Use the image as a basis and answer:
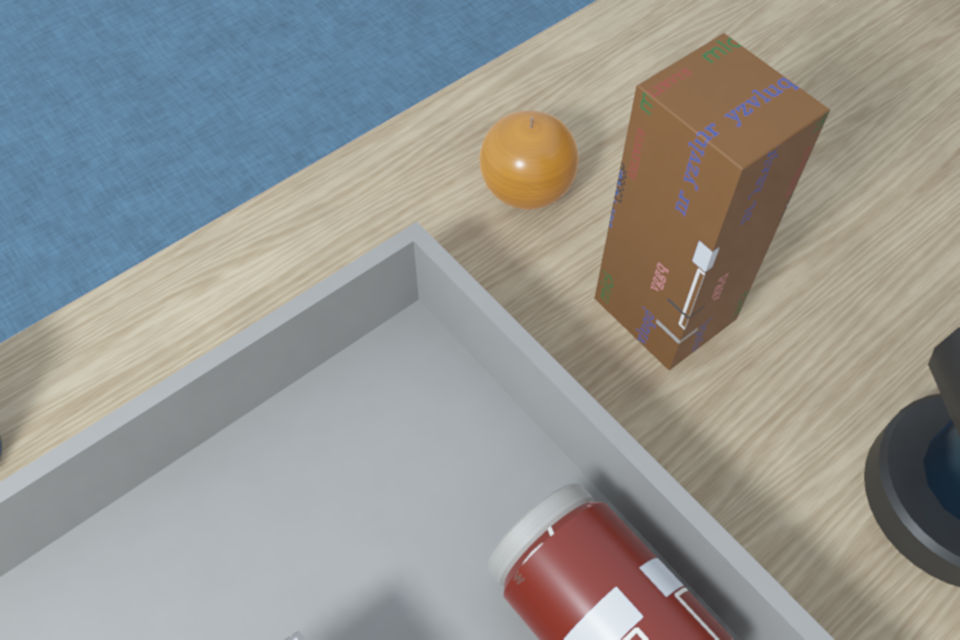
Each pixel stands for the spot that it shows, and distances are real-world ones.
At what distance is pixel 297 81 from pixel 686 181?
156.7 centimetres

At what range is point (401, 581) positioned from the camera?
0.576 meters

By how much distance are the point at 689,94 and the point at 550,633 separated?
30.6 centimetres

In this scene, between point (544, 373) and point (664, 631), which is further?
point (544, 373)

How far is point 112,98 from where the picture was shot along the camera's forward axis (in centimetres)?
191.7

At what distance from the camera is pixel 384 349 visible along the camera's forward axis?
66.6cm

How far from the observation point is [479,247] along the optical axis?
2.361 feet

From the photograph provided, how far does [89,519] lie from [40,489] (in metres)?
0.061

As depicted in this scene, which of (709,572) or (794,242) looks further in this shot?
(794,242)

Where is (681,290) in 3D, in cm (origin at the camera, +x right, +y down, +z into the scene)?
(12.9, -1.9, 59.0)

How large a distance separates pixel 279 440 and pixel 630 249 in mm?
269

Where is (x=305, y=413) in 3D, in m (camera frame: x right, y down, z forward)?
(-0.121, 0.065, 0.638)

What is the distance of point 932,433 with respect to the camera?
597 millimetres

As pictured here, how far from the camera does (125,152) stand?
1836 millimetres

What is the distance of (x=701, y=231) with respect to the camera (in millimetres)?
538

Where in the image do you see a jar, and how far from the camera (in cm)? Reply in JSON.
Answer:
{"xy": [592, 577], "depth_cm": 49.6}

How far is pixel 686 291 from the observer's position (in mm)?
586

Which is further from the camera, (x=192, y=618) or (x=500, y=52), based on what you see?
(x=500, y=52)
